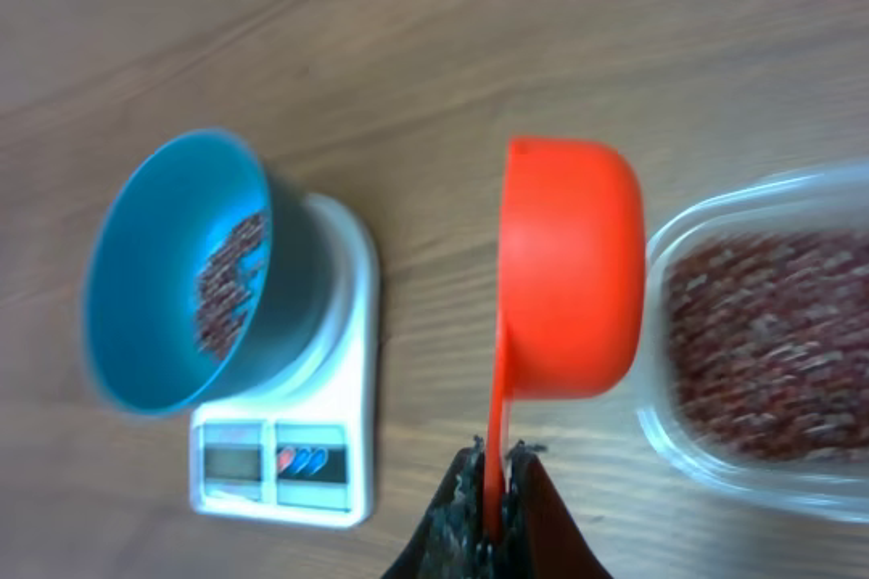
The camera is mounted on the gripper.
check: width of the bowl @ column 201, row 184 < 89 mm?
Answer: Nope
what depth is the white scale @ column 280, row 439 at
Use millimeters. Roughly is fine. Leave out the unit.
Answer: 344
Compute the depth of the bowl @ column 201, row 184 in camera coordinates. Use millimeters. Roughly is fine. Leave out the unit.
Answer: 348
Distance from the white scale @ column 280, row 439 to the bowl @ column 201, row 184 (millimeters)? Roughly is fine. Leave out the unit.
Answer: 179
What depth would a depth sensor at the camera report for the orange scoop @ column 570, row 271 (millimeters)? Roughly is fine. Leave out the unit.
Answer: 97
